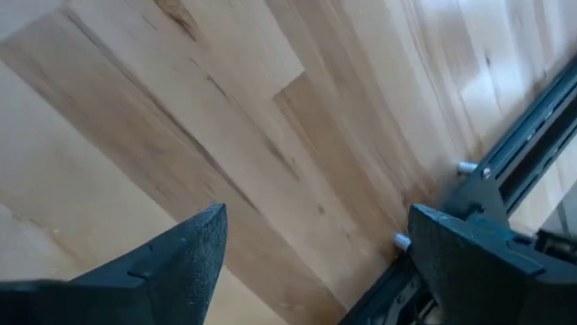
Tell me which of the spot at pixel column 505, row 272 and the spot at pixel column 226, row 167 is more distant from the lens.
Answer: The spot at pixel column 226, row 167
Say the depth of the spot at pixel column 51, row 234. (Unit: cm)
Answer: Approximately 16.5 centimetres
Range to the spot at pixel column 5, row 52? (Unit: cm)
Answer: Approximately 14.3 centimetres
Which one's further back, the spot at pixel column 11, row 124 or the spot at pixel column 474, row 83?
Answer: The spot at pixel column 474, row 83
i need the depth for the spot at pixel column 437, row 170
(Unit: cm)
Answer: Approximately 29.8 centimetres
